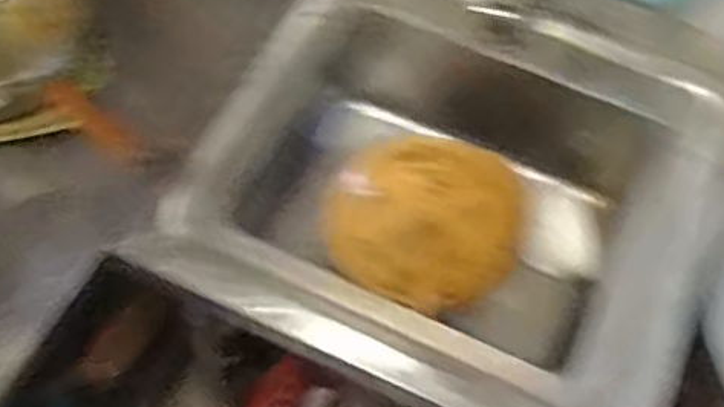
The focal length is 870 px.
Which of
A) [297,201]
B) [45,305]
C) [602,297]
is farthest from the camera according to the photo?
[297,201]

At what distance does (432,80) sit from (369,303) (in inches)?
12.95

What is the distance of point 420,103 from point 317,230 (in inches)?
8.99

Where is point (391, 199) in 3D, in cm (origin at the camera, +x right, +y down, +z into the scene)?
(3.1, -0.4, 93.0)

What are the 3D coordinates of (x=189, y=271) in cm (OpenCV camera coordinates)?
(-15.0, 5.9, 75.3)

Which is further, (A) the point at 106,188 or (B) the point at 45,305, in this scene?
(A) the point at 106,188

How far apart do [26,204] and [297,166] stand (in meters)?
0.28

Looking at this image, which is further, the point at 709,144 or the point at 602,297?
the point at 709,144

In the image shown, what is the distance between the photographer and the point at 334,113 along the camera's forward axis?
1.00 meters

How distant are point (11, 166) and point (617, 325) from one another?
587 millimetres

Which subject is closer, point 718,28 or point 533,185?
point 718,28

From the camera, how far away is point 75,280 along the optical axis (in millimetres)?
736

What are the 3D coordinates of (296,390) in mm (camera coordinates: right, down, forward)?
(-96, 275, 1272)

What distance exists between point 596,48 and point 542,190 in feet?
0.54

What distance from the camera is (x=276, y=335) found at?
75.5cm

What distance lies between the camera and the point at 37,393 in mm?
1093

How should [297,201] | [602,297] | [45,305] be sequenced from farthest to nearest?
[297,201]
[602,297]
[45,305]

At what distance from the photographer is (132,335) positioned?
1.11 metres

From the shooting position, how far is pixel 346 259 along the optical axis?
2.985 feet

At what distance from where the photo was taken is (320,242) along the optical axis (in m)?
0.91

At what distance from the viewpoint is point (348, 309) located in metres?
0.77

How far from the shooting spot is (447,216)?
93.3 cm

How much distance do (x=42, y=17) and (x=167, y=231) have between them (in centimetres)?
27.5
